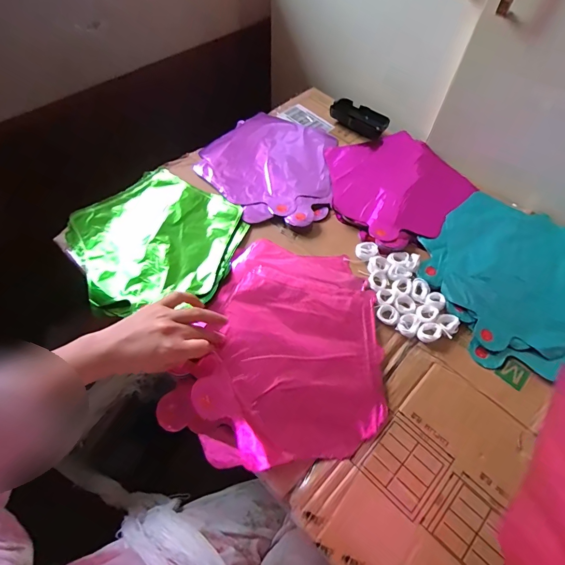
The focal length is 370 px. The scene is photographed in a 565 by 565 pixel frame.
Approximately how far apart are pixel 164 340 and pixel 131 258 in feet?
0.68

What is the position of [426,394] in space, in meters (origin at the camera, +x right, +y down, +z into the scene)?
(0.172, 0.134, 0.444)

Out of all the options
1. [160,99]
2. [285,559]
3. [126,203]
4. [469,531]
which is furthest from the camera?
[160,99]

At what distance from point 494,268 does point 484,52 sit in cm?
32.2

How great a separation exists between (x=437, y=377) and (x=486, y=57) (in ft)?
1.56

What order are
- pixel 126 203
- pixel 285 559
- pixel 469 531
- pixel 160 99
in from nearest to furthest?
1. pixel 469 531
2. pixel 285 559
3. pixel 126 203
4. pixel 160 99

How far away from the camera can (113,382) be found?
0.93m

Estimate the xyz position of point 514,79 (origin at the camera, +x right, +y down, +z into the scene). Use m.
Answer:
(0.347, -0.303, 0.557)

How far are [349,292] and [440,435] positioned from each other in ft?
0.66

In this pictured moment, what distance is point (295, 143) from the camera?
673 mm

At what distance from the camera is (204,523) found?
530 mm

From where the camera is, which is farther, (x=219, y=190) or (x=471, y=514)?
(x=219, y=190)

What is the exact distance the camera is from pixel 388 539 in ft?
1.23

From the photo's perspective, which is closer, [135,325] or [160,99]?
[135,325]

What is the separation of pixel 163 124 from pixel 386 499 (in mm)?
1018

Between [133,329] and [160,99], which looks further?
[160,99]

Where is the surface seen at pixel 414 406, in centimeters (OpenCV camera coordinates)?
(15.5, 14.6, 43.7)

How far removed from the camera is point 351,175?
63.8 centimetres

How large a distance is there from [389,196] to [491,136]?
0.643 feet

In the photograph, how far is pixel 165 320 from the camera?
0.40 m

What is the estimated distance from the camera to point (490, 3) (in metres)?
0.50

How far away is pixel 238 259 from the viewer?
1.758 feet

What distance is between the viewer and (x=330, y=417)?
1.397 feet
